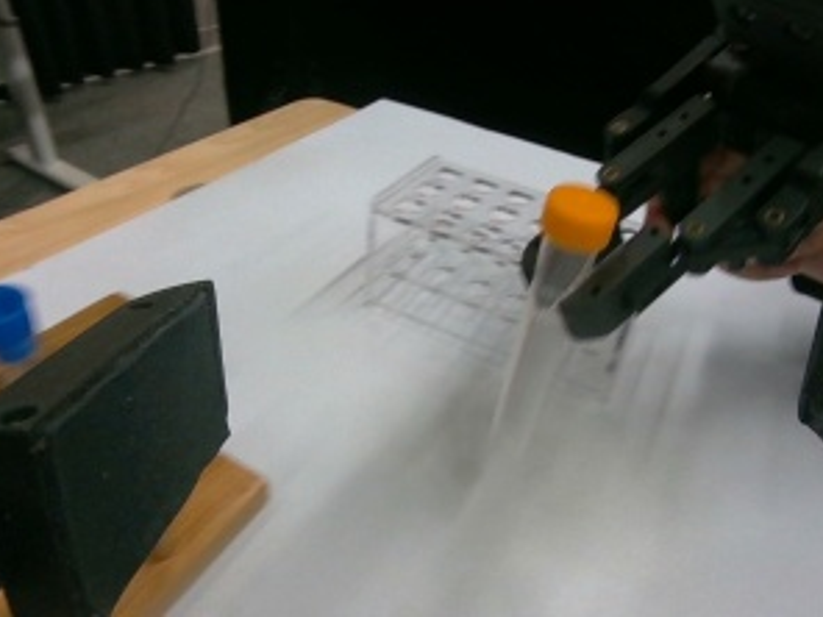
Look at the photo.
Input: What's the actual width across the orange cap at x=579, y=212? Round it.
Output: About 2 cm across.
